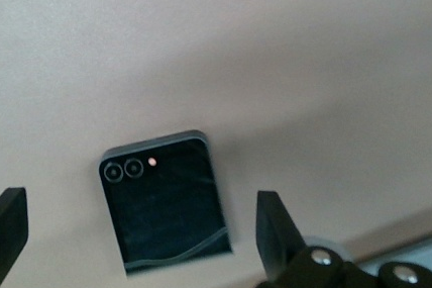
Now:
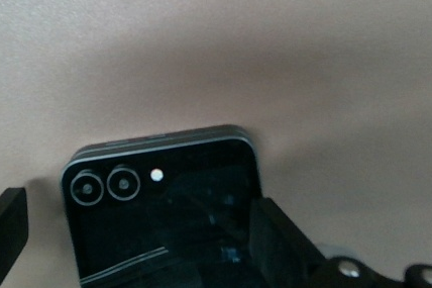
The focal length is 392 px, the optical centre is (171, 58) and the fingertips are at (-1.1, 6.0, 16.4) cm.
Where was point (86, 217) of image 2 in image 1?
[115, 189]
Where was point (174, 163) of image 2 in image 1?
[161, 154]
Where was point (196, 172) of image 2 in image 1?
[174, 159]
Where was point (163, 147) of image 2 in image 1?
[153, 146]
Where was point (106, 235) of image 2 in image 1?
[128, 199]
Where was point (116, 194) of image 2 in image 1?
[130, 174]
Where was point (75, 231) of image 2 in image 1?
[108, 198]
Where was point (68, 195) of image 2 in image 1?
[103, 177]
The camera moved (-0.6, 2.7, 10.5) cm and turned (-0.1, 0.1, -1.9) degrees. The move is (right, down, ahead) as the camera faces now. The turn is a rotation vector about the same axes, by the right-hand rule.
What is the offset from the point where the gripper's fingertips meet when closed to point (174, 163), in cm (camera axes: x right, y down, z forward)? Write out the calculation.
In image 1: (161, 154)
Lens distortion: too large to triangulate
Depth ≈ 14.6 cm
Right of the camera = (x - centre x) * depth / focal length = (174 - 171) * 14.6 / 392 = 0.1 cm
Down from the camera = (y - centre y) * depth / focal length = (163 - 58) * 14.6 / 392 = 3.9 cm
From the fingertips = (right, down, depth) - fingertips = (0.1, 3.9, 14.6) - (-1.1, 6.0, 16.4) = (1.2, -2.1, -1.8) cm
Would the fingertips close on that exact spot? no
